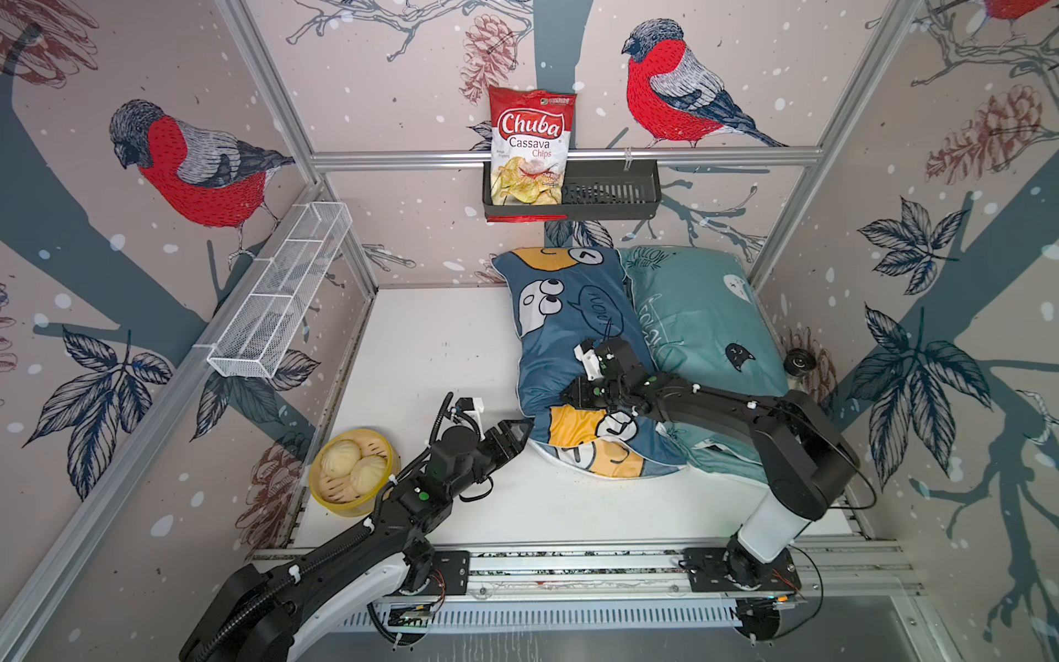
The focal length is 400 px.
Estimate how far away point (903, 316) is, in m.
0.74
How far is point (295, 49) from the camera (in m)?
0.79
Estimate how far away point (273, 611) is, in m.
0.42
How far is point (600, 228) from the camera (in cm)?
115.0
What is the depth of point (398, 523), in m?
0.56
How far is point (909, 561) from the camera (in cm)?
76.2
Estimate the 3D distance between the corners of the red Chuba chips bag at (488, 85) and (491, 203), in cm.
23.8
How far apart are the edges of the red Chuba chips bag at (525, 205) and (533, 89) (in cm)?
23.8
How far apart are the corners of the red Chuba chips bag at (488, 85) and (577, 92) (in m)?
0.19
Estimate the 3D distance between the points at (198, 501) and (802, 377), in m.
1.21
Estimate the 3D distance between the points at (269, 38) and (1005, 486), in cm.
145.4
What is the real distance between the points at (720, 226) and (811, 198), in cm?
21.9
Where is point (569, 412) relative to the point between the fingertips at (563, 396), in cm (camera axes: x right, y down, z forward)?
1.1, 2.8, -3.3
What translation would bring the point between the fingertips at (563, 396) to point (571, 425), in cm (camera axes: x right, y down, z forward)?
1.5, 5.3, -4.1
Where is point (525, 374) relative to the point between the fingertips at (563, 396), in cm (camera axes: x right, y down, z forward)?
-8.5, -4.5, 4.0
